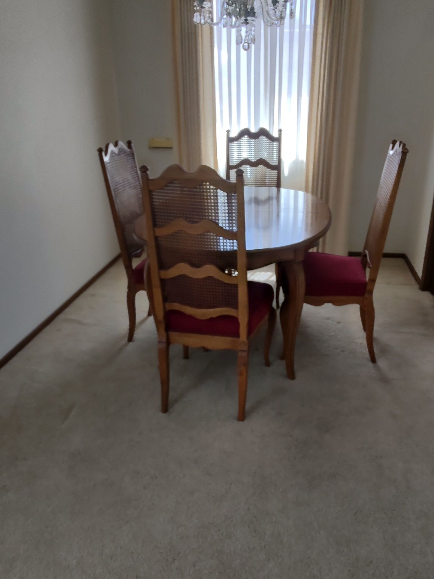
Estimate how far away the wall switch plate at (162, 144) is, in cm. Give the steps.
Opposite edges: (148, 143), (172, 143)
Real span ≈ 21.1 cm
Span in pixels = 172 - 148 = 24 px
Focal length ≈ 430 px
Distance = focal length × real span / span in pixels = 430 × 21.1 / 24 = 378.0 cm
